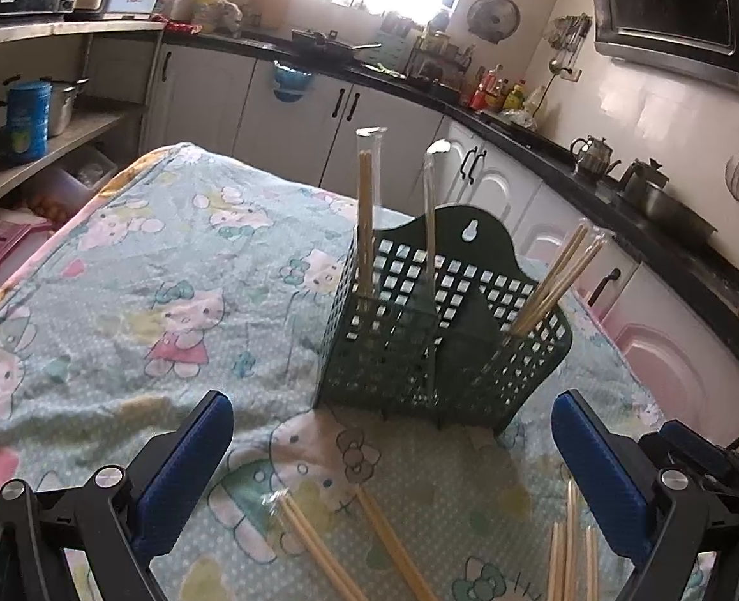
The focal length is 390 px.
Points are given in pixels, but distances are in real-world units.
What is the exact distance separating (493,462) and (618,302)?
49.7cm

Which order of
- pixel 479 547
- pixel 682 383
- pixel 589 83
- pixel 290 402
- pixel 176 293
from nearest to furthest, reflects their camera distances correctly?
pixel 479 547, pixel 290 402, pixel 176 293, pixel 682 383, pixel 589 83

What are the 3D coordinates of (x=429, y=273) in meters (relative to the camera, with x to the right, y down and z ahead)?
(0.045, -0.021, 0.294)

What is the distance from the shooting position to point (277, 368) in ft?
1.01

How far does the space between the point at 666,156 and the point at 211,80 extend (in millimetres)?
1740

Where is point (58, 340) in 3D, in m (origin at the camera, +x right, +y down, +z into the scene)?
(-0.248, 0.033, 0.239)

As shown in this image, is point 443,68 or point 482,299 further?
point 443,68

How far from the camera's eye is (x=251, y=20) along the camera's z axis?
1.56m

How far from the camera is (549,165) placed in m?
0.83

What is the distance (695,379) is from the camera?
43.6 centimetres

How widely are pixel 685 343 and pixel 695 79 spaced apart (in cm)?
111.5

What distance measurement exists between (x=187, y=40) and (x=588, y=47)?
181.7cm

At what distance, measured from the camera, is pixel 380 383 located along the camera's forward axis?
0.29 metres

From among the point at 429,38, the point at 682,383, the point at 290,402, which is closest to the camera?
the point at 290,402

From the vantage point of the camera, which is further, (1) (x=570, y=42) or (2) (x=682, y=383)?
(1) (x=570, y=42)

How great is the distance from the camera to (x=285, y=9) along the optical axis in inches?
62.12

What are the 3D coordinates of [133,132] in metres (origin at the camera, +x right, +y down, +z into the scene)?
(-1.003, -0.690, 1.327)

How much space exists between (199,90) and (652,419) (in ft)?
5.73

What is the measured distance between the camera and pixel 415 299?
0.31 metres

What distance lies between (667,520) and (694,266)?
78.0 cm

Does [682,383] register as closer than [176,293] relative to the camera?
No

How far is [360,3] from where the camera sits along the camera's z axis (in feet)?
5.46

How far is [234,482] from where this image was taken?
0.22 m
